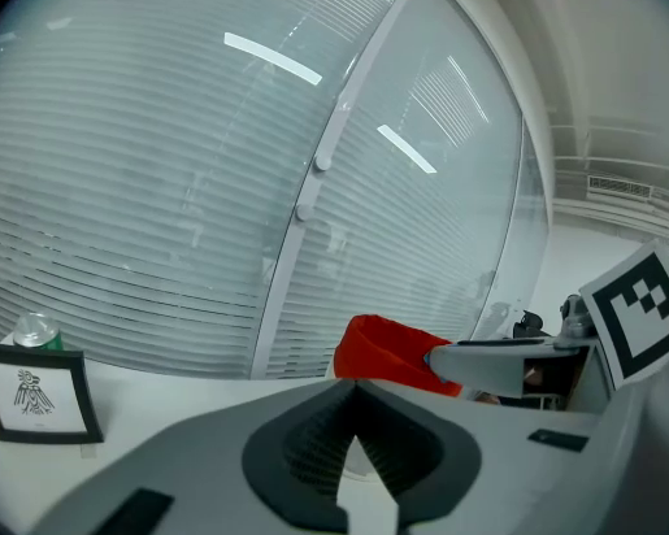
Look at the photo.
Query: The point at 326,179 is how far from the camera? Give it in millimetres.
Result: approximately 365 millimetres
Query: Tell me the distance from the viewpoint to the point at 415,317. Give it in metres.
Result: approximately 0.606 metres
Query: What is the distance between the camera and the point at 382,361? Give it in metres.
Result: approximately 0.183 metres
